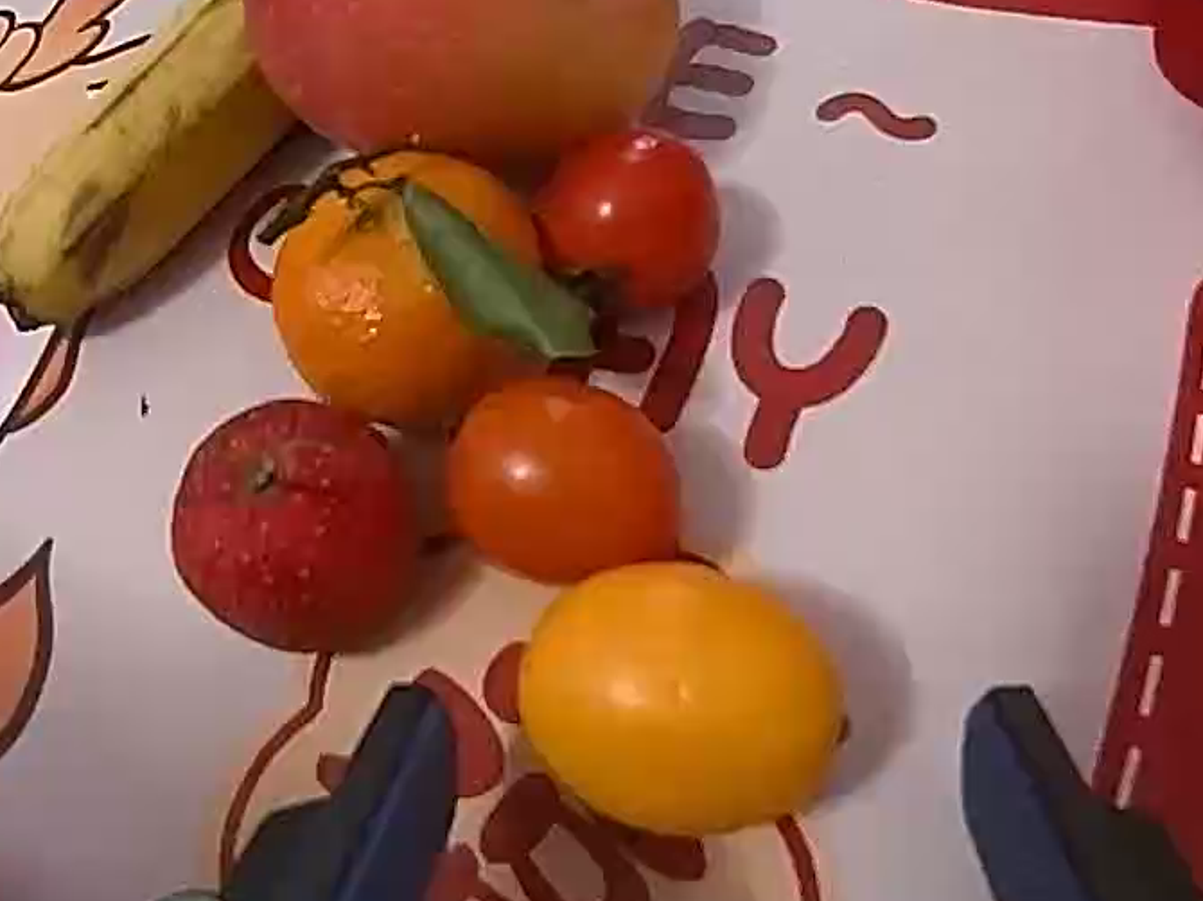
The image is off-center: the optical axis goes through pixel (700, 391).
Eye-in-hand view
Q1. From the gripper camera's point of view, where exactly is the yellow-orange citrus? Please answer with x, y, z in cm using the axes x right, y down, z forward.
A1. [-0.3, 2.9, 11.5]

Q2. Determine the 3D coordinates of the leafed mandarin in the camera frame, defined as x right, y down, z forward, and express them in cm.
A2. [-4.1, -1.8, 14.0]

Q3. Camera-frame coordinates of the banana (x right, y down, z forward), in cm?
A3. [-9.5, -4.6, 16.4]

